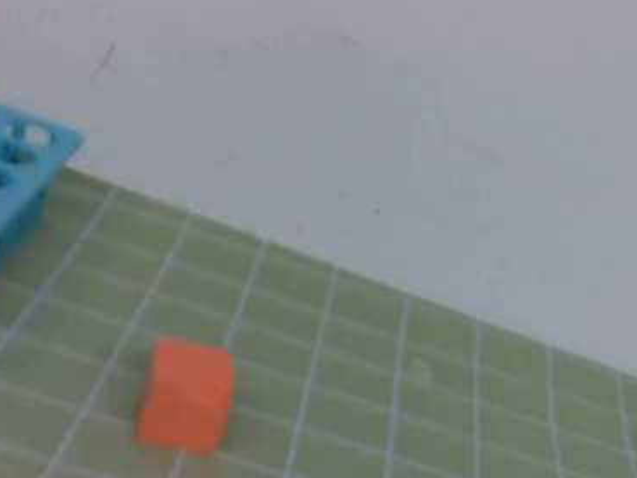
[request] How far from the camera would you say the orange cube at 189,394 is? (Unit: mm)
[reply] 468 mm
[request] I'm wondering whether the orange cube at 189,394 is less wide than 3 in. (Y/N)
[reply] Y
